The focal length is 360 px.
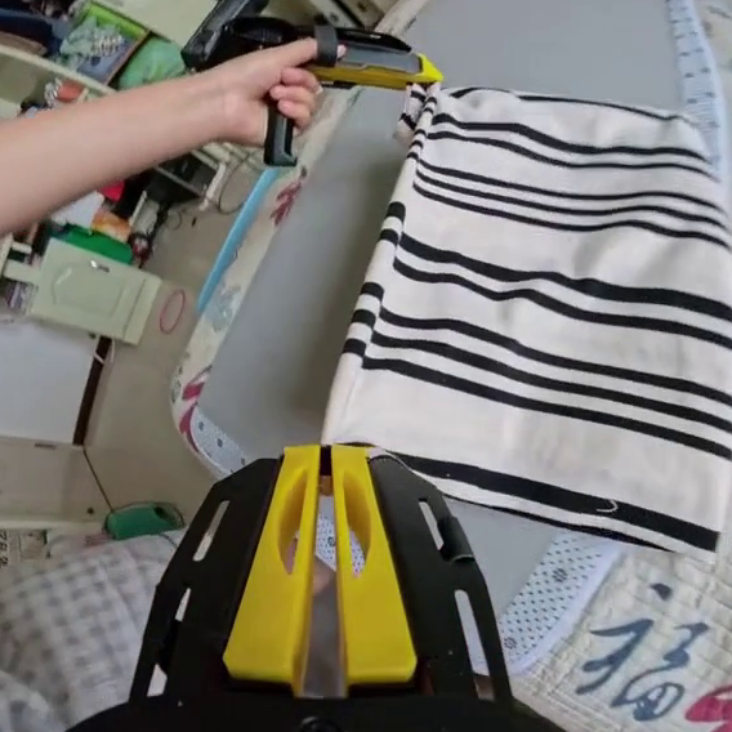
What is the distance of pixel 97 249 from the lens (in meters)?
1.54

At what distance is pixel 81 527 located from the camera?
126.7cm

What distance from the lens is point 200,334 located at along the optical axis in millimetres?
486

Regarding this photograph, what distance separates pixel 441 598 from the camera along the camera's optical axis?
0.06 m

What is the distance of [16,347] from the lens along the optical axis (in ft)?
5.12

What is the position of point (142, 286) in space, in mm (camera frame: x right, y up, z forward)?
(-1119, 463, 1667)

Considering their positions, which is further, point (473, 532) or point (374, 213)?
point (374, 213)

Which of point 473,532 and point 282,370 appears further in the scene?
point 282,370

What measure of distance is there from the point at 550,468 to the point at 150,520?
1.36m

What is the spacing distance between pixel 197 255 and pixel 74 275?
60.5 cm

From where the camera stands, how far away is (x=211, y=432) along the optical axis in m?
0.40

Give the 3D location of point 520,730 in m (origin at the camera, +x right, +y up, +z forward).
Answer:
(0.026, -0.052, 0.034)

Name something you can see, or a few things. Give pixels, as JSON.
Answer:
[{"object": "grey mat", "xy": [530, 23]}]

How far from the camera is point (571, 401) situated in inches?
8.30

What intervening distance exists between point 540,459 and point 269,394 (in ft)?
0.85

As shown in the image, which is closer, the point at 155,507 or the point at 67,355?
the point at 155,507

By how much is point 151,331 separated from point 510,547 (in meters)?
1.92

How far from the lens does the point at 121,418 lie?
1.71 metres
